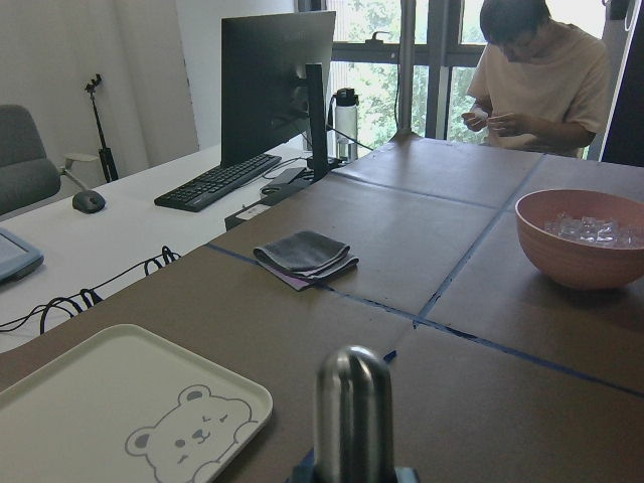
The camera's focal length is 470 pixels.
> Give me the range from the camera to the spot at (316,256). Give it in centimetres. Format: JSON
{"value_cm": 77.7}
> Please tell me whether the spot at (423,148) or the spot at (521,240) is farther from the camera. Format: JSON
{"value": "spot at (423,148)"}
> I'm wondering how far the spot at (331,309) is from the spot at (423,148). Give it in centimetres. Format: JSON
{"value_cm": 88.7}
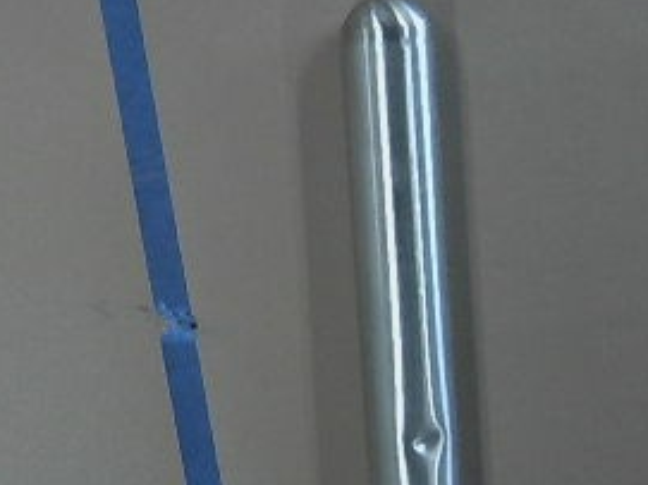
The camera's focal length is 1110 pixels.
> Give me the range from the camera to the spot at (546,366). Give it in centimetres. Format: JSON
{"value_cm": 33.3}
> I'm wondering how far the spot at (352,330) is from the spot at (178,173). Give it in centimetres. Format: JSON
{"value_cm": 6.7}
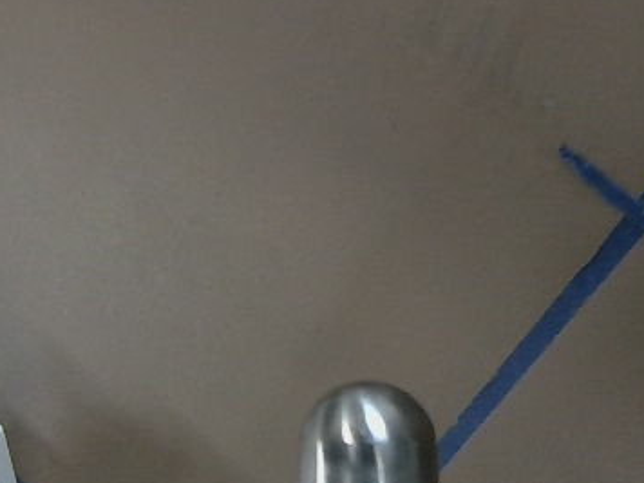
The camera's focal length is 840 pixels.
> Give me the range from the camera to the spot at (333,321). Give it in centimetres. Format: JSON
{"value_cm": 40.7}
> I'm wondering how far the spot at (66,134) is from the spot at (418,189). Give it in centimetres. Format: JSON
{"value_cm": 21.0}
